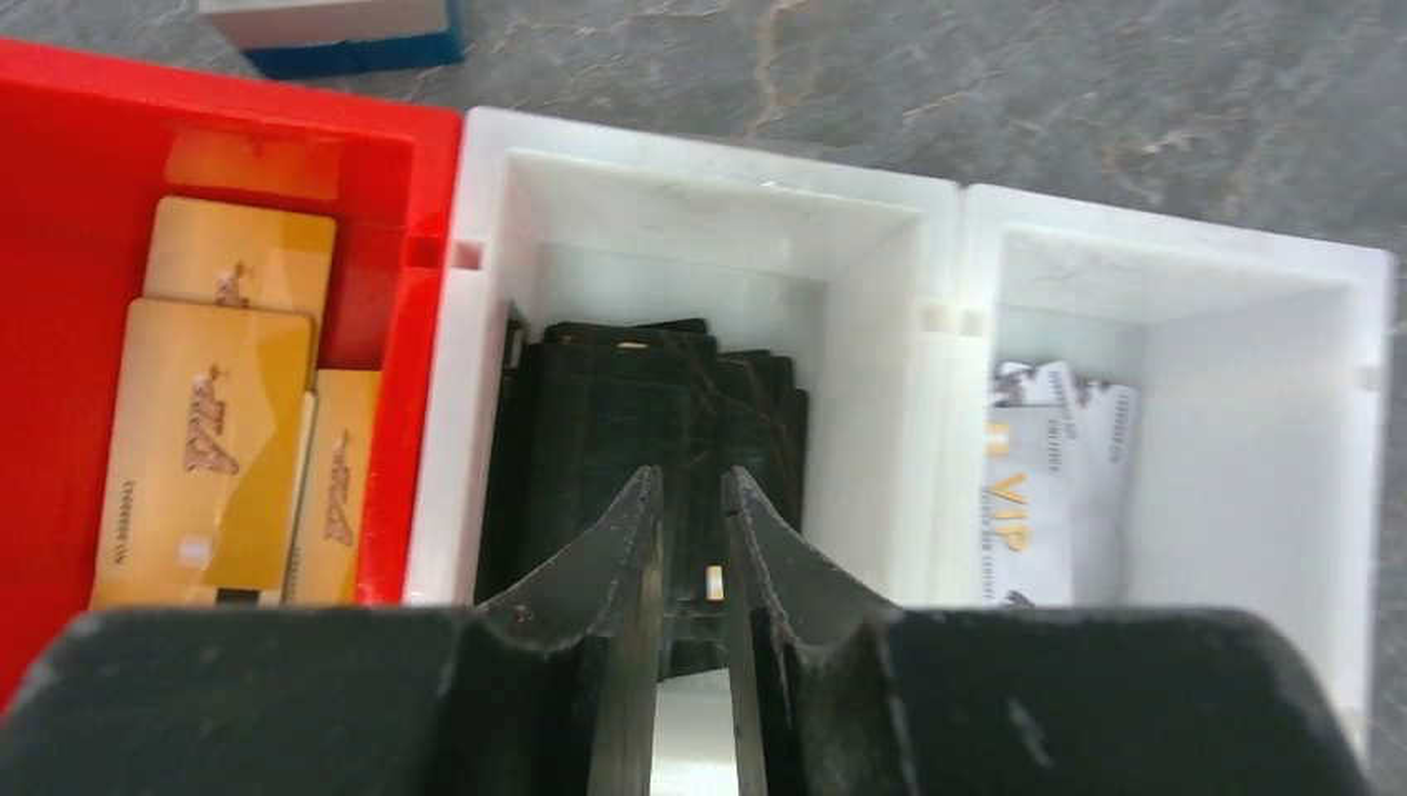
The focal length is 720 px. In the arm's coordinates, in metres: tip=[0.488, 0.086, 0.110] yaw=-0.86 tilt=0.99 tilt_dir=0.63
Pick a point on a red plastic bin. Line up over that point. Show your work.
Red plastic bin: at (67, 199)
Where the gripper would land: (664, 476)
Error right in the picture ≈ -0.157 m
Error up in the picture ≈ 0.071 m
Picture right, in the arm's axes = (cos(yaw), sin(yaw)) = (cos(-0.86), sin(-0.86)) = (0.652, -0.758)
Picture up, in the arm's axes = (-sin(yaw), cos(yaw)) = (0.758, 0.652)
Move = error right × picture right + error up × picture up = -0.157 × (0.652, -0.758) + 0.071 × (0.758, 0.652) = (-0.049, 0.165) m
New position = tip + move = (0.488, 0.086) + (-0.049, 0.165) = (0.439, 0.251) m
Distance to move = √((-0.049)² + 0.165²) = 0.172 m
Lined up to begin with (within 0.02 m)? 0.172 ≥ 0.02, so no
